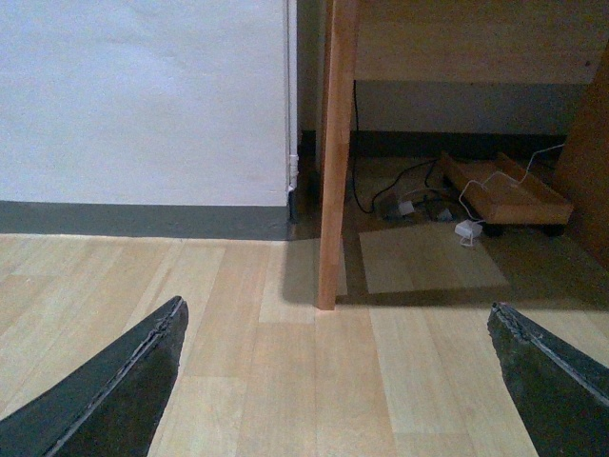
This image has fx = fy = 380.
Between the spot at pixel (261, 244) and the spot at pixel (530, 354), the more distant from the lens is the spot at pixel (261, 244).
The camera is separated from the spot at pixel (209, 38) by 32.9 inches.
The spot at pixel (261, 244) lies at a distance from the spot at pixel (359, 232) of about 11.0 inches.
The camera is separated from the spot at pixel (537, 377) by 3.3 inches.
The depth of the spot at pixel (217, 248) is 39.7 inches.
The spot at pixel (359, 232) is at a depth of 42.6 inches.
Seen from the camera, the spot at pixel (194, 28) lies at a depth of 32.5 inches.
